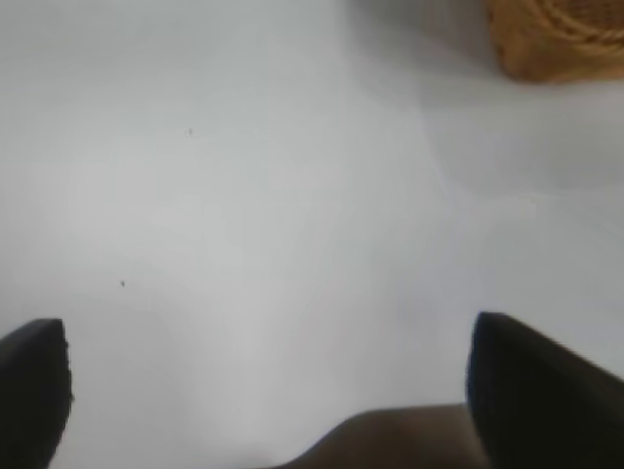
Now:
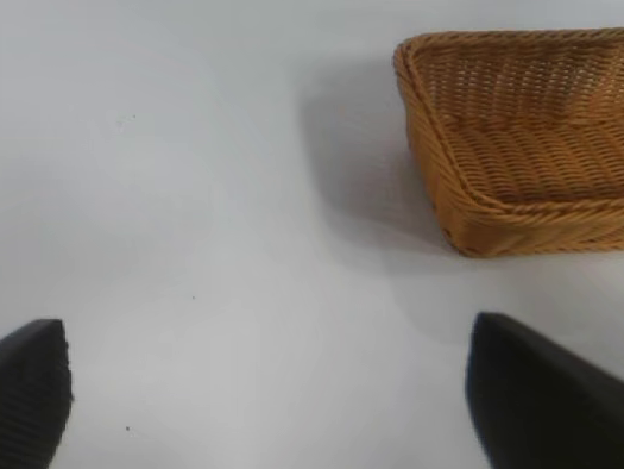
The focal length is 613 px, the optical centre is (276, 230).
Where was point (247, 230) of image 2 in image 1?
[254, 39]
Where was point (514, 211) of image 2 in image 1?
[599, 38]
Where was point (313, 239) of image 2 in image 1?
[333, 53]
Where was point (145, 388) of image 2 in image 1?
[137, 233]
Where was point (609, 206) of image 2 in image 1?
out of view
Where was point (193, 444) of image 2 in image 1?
[191, 297]
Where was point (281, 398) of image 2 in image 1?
[288, 248]
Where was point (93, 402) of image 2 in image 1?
[79, 249]
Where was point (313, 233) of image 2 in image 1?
[334, 45]
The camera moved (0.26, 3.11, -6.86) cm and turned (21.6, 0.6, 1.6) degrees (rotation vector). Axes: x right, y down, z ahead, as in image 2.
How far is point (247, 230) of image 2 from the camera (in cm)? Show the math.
In image 1: (254, 39)
Lens distortion: small
Without the rotation = (254, 39) rotated by (-21.6, -0.6, -1.6) degrees = (247, 277)
Disparity in y = 277 - 230 = 47 px
Pixels from centre = 277 - 230 = 47 px
Depth = (focal length * move down - pixels from centre * move ahead) / disparity = (613 * 3.11 - 47 * (-6.86)) / 47 = (1906.43 - (-322.42)) / 47 = 2228.85 / 47 = 47.4 cm
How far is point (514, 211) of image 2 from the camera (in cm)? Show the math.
In image 1: (599, 38)
Lens distortion: small
Without the rotation = (599, 38) rotated by (-21.6, -0.6, -1.6) degrees = (574, 267)
Disparity in x = 574 - 514 = 60 px
Pixels from centre = 574 - 276 = 298 px
Depth = (focal length * move right - pixels from centre * move ahead) / disparity = (613 * 0.26 - 298 * (-6.86)) / 60 = (159.38 - (-2044.28)) / 60 = 2203.66 / 60 = 36.7 cm
